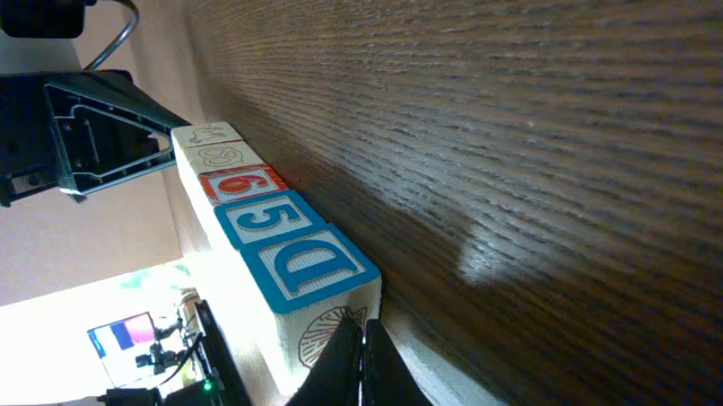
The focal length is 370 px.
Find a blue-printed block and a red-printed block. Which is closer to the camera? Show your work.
Blue-printed block: at (257, 219), depth ≈ 12.0 cm
Red-printed block: at (232, 185), depth ≈ 14.0 cm
Compare the depths: 12.0 < 14.0
Closer: blue-printed block
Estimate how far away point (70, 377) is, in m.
2.237
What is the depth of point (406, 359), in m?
0.099
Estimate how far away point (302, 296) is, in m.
0.089
